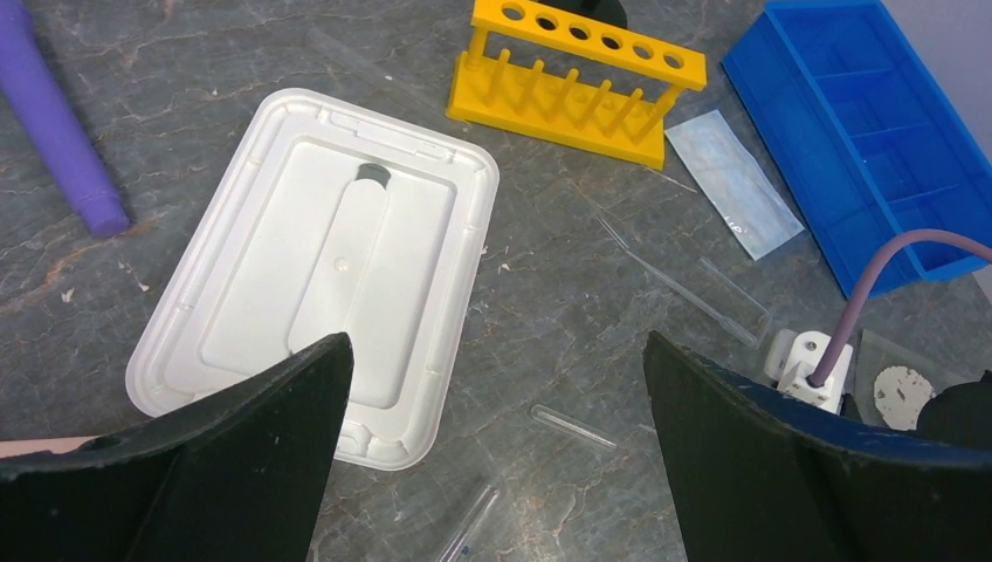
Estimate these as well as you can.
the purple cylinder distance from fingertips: 42.8 cm
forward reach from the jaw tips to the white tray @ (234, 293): 16.3 cm
